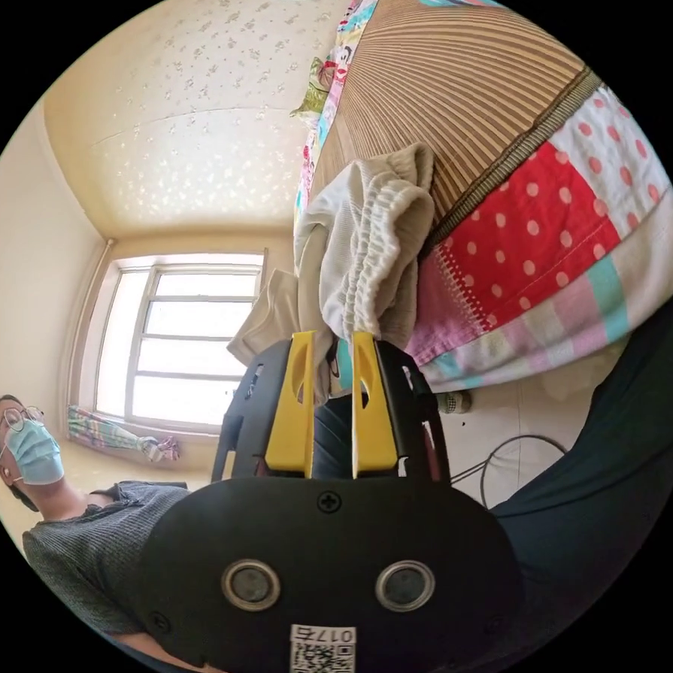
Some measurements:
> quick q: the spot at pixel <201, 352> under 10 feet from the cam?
yes
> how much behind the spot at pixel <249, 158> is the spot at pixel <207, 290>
around 2.9 feet
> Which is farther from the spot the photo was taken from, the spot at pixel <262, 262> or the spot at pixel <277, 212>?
the spot at pixel <262, 262>
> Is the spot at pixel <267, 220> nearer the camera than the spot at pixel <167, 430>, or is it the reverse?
the spot at pixel <167, 430>
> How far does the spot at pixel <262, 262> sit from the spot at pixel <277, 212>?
around 2.1 feet
